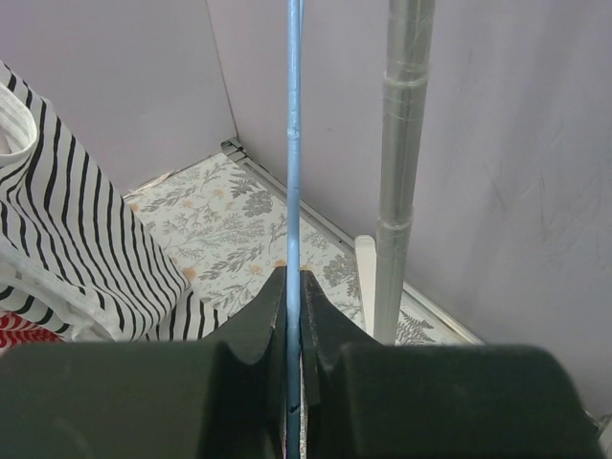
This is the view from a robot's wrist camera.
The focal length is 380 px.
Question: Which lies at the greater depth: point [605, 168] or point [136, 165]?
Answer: point [136, 165]

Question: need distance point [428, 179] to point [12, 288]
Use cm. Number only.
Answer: 38.9

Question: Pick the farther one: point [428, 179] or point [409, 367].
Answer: point [428, 179]

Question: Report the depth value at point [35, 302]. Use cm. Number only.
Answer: 23.2

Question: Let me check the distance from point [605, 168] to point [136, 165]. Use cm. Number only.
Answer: 68.6

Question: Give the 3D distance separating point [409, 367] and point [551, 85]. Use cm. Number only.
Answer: 32.2

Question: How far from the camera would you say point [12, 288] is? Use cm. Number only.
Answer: 21.5

